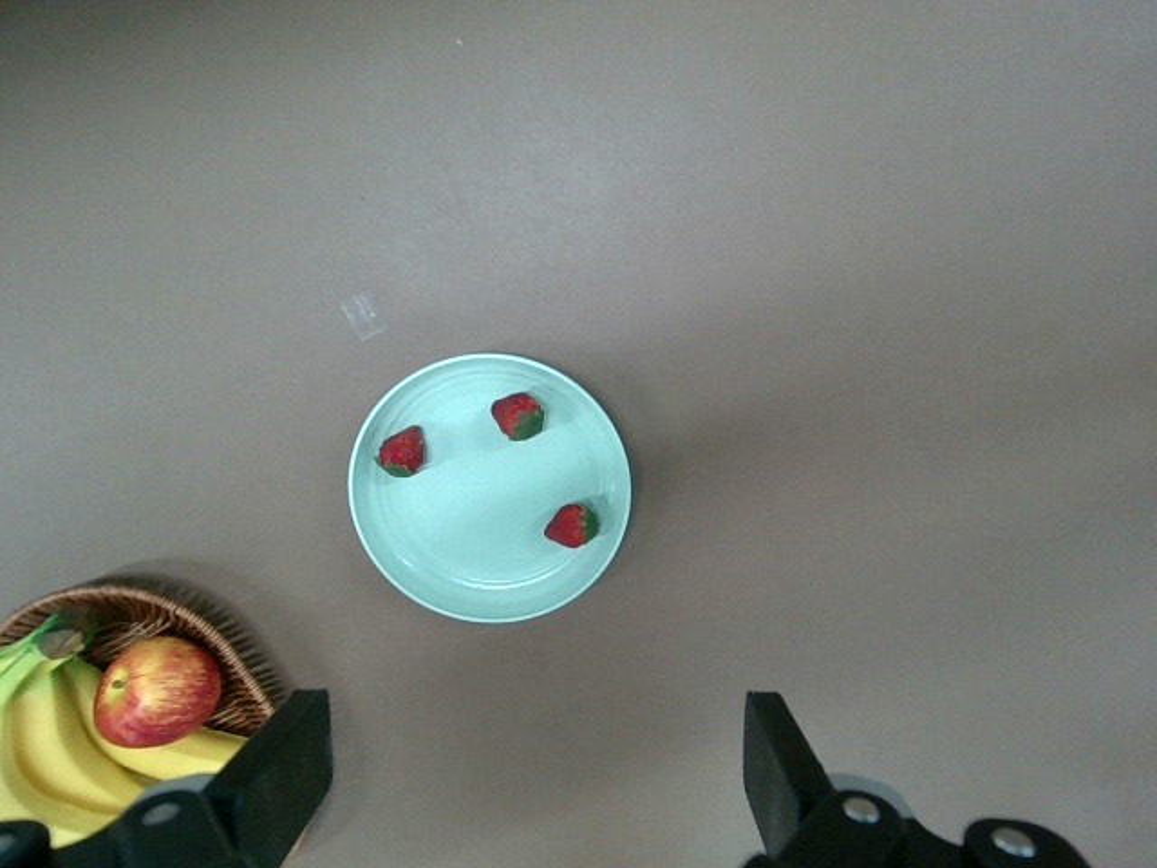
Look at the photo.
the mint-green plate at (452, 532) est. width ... 19.6 centimeters.
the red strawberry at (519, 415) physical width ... 3.0 centimeters.
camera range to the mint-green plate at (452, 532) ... 51.7 centimeters.
